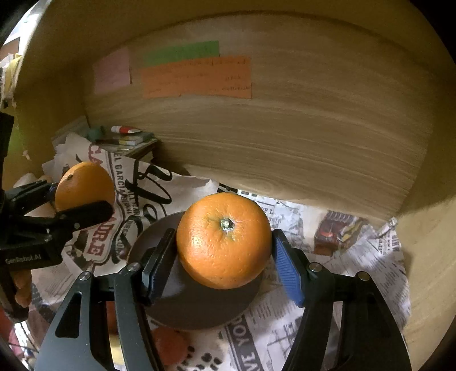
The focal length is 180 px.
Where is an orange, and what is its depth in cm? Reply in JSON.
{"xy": [224, 232], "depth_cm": 9.4}
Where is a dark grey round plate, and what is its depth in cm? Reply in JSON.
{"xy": [187, 304], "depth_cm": 18.0}
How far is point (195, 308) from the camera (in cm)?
17.6
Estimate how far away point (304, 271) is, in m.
0.069
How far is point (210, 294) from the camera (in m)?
0.195
